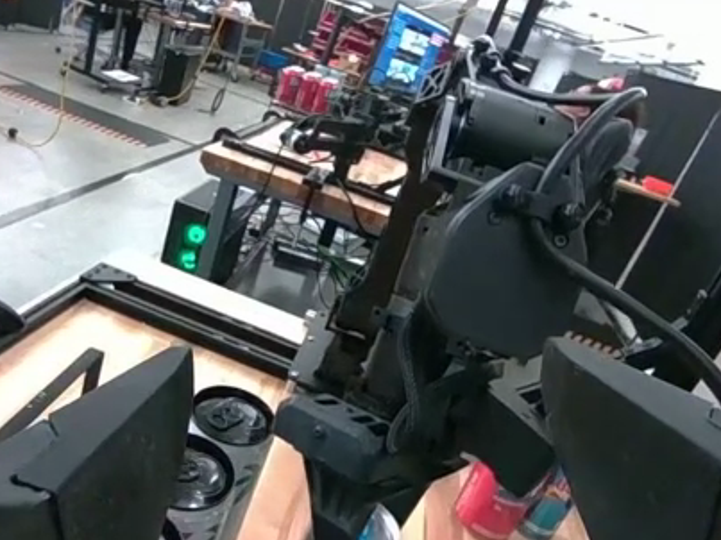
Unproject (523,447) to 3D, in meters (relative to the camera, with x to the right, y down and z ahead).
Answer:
(0.078, 0.087, 0.291)

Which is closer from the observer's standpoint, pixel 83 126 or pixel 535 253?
pixel 535 253

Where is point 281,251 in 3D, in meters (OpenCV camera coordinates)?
(-0.398, -0.093, 2.871)

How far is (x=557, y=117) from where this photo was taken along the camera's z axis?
1.044 feet

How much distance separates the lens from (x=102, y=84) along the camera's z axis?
567.1 cm

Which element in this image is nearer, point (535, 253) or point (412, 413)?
point (535, 253)

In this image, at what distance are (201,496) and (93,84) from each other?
623.8cm

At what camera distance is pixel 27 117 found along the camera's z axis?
426.3cm

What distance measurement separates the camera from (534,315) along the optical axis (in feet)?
0.801

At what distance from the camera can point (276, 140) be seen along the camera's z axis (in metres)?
2.100

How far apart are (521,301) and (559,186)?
0.051 m

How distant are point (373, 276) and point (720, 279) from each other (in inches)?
14.73

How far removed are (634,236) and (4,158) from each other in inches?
159.34

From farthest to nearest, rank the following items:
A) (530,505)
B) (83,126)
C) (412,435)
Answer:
(83,126) → (530,505) → (412,435)

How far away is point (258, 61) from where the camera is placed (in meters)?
5.676

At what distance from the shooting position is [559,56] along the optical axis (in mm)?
4879

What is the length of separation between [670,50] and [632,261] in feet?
6.495

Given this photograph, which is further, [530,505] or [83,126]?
[83,126]

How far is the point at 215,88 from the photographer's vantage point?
6074mm

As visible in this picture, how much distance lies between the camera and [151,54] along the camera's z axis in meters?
5.944

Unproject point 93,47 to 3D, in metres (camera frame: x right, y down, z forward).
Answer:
(-2.623, -2.192, 5.450)

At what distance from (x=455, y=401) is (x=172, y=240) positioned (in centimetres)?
221.0

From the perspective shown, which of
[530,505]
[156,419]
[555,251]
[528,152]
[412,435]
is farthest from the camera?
[530,505]
